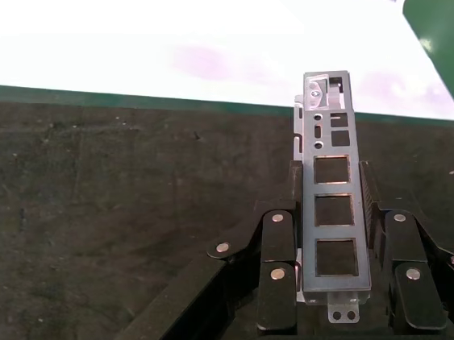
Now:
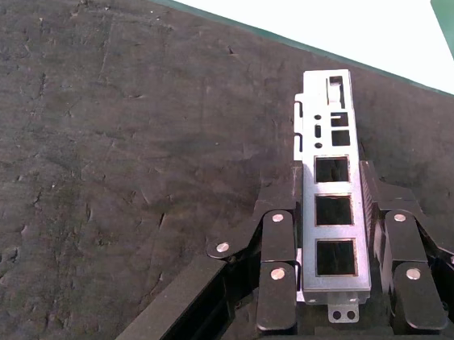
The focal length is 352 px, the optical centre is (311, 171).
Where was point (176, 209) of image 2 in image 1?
hidden
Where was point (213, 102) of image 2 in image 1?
[185, 195]
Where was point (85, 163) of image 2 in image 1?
[70, 289]
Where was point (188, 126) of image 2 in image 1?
[163, 225]
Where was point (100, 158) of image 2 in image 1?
[83, 280]
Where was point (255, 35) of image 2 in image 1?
[219, 113]
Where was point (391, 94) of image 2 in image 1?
[363, 138]
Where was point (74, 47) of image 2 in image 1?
[48, 173]
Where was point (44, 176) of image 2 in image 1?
[32, 311]
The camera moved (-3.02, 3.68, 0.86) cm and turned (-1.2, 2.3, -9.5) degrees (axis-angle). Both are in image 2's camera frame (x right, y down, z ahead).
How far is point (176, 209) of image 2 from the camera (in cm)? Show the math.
Match in image 1: hidden, so can't triangulate
Depth ≈ 16.7 cm
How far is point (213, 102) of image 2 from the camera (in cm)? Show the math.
Match in image 1: (185, 195)
Lens distortion: small
Corrected for the turn = (185, 195) rotated by (1.2, -2.3, 9.5) degrees = (167, 165)
Disparity in y = 165 − 102 = 63 px
Pixels from centre = 165 − 171 = -6 px
Depth = (focal length × move down − pixels from centre × move ahead) ÷ disparity = (352 × 3.68 − (-6) × 0.86) ÷ 63 = (1295.36 − (-5.16)) ÷ 63 = 1300.52 ÷ 63 = 20.6 cm
